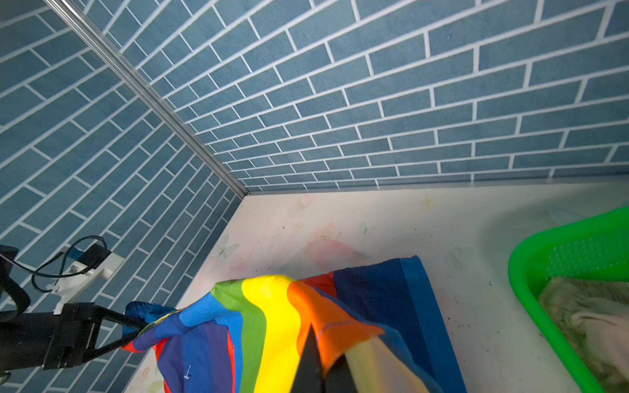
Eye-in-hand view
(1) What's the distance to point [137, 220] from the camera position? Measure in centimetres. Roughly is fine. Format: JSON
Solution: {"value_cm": 63}
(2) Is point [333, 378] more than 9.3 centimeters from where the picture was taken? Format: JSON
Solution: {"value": false}
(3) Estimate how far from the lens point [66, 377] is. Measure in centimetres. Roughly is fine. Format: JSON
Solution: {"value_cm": 52}
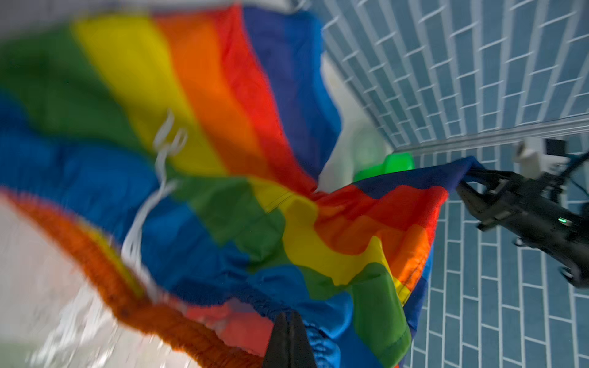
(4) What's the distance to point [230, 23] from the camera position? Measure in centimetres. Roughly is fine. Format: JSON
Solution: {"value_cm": 28}
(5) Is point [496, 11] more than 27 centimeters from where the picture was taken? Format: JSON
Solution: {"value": true}
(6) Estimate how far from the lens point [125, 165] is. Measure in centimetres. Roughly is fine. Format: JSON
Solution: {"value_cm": 19}
